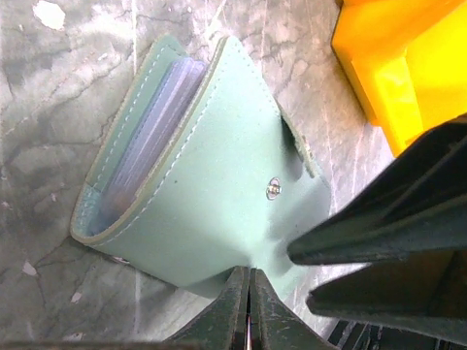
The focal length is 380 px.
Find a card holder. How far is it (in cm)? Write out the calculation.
Position in the image: (203, 183)
Edge pixels: (169, 282), (263, 78)
Size in pixels = √((263 − 169)² + (282 − 78)²) = 225 px
Actual size ≈ 7.5 cm
Depth = focal length × actual size / size in pixels = 380 × 7.5 / 225 = 12.7 cm
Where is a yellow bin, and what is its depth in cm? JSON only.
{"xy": [427, 46], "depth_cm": 31.1}
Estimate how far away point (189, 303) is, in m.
0.161
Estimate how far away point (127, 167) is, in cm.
12.1
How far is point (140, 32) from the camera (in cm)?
12.3
